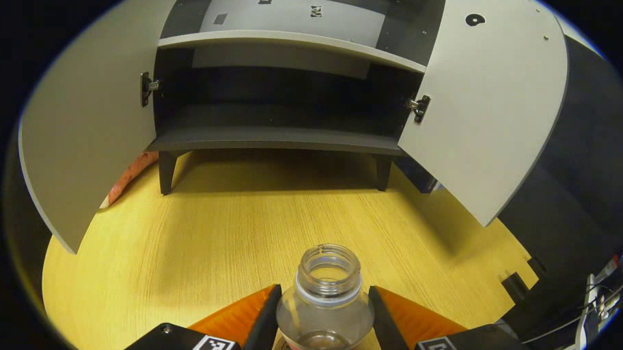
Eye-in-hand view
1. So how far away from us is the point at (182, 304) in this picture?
186 mm
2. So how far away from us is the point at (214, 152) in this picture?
504 mm
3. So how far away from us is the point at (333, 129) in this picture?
409 mm
